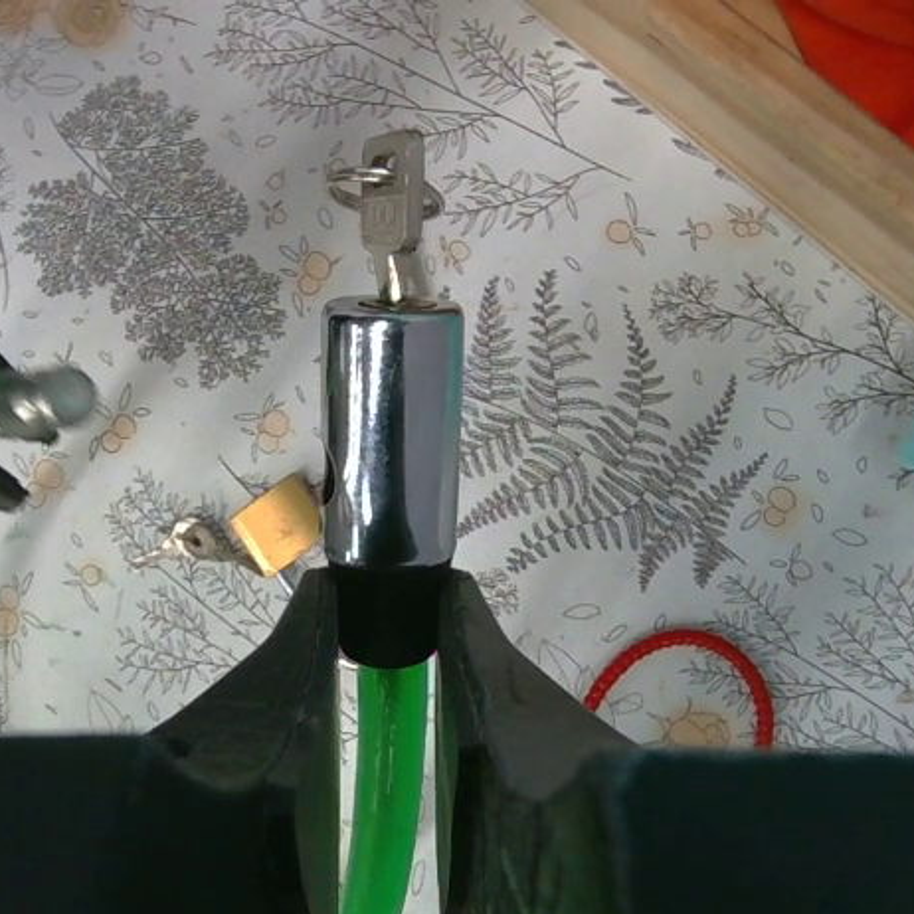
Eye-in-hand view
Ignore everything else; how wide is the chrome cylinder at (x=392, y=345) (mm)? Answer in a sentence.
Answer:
The true width of the chrome cylinder at (x=392, y=345) is 21 mm.
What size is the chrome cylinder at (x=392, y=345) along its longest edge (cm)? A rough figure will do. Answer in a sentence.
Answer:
The estimate for the length of the chrome cylinder at (x=392, y=345) is 4 cm.
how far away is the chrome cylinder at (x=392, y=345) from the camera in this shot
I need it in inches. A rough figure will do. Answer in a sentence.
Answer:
The z-distance from the camera to the chrome cylinder at (x=392, y=345) is 5 in.
